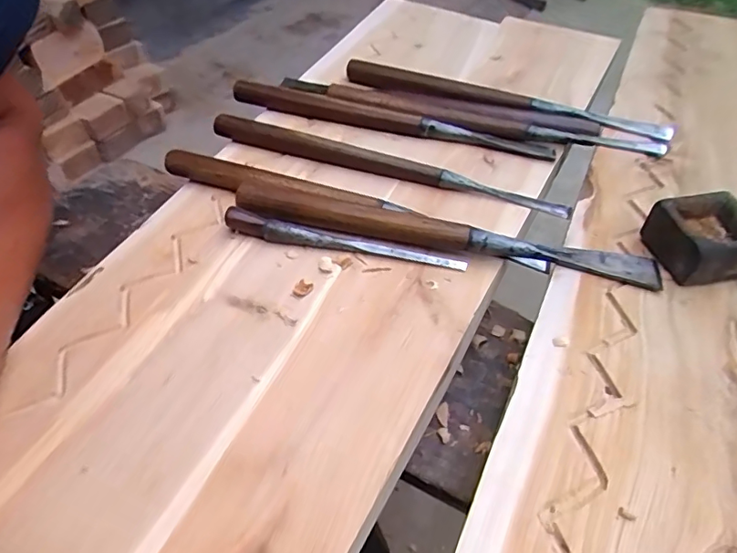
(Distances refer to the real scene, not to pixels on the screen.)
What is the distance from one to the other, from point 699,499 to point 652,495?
1.9 cm

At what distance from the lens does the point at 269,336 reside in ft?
0.918

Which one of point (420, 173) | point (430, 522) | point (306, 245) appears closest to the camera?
point (306, 245)

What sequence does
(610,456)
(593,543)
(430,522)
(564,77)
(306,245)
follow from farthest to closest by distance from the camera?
(430,522), (564,77), (306,245), (610,456), (593,543)

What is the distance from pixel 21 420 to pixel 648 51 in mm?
607

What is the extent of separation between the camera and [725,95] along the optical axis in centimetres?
44.2

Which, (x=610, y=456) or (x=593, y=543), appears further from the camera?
(x=610, y=456)

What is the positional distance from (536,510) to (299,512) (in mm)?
97

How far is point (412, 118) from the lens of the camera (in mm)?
405

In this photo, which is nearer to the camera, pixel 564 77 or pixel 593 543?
pixel 593 543

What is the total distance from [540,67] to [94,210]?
0.417m

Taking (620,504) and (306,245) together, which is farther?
(306,245)

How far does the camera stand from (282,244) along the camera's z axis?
32.2 cm

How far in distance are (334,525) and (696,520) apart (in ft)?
0.472

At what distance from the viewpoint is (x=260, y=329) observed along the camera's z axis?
0.282 metres

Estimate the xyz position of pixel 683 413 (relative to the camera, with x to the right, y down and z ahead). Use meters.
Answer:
(0.144, 0.063, 0.243)

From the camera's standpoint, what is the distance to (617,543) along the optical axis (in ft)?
0.668

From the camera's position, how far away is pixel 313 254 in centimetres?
32.0

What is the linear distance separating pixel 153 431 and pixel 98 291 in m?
0.100

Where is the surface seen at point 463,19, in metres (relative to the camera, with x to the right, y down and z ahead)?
(0.103, -0.277, 0.573)

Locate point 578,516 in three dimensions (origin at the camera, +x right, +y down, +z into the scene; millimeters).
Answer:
(84, 96, 211)

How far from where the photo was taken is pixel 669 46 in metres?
0.523

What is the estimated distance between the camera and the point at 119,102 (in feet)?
4.500
